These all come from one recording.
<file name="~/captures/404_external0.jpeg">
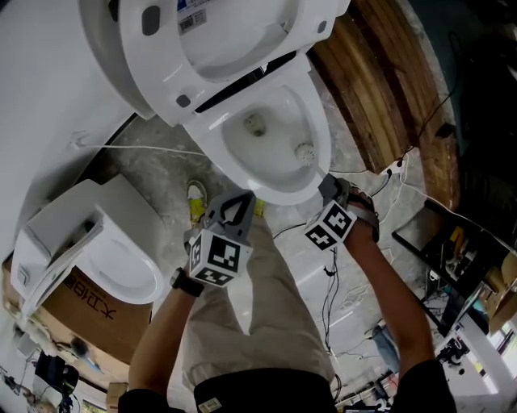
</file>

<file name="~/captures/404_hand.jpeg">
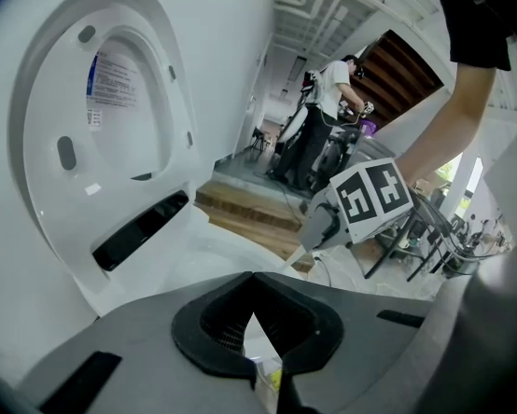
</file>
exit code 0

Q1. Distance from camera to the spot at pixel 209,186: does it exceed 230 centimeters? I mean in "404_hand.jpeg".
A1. No

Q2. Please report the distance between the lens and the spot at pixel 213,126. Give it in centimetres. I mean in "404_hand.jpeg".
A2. About 100.3 centimeters

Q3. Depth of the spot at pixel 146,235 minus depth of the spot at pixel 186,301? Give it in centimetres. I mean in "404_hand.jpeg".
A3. About 17.0 centimeters

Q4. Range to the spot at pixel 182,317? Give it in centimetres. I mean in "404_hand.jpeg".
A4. About 4.9 centimeters

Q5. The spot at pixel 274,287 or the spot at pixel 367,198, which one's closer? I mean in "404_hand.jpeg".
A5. The spot at pixel 274,287

